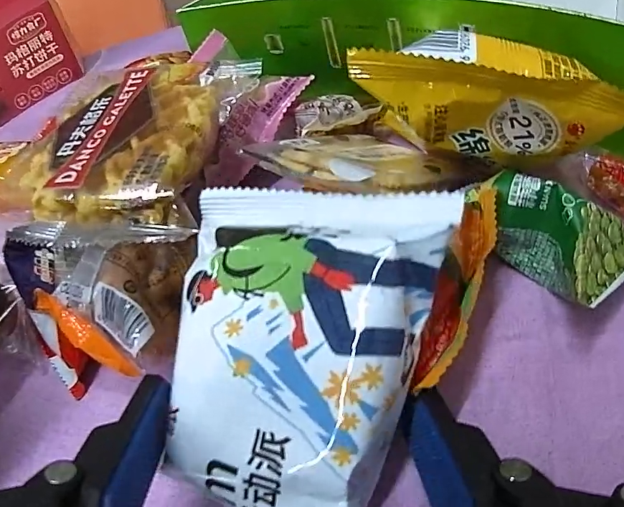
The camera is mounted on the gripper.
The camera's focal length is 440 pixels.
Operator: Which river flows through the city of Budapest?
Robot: The Danube
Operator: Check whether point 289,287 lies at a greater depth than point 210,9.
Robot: No.
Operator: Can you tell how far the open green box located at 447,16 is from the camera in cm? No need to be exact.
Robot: Around 17 centimetres.
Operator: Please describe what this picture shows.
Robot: A gripper is positioned around an upright packet, with assorted packaged snacks and boxes behind it on a purple surface.
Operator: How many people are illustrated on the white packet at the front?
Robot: There is one person illustrated on the white packet.
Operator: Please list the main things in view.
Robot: Snack packets, a green box, a red box, gripper fingers, purple cloth
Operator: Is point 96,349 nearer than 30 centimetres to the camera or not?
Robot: Yes.
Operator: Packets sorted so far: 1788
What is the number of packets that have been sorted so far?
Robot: The number of packets sorted so far is 1788.
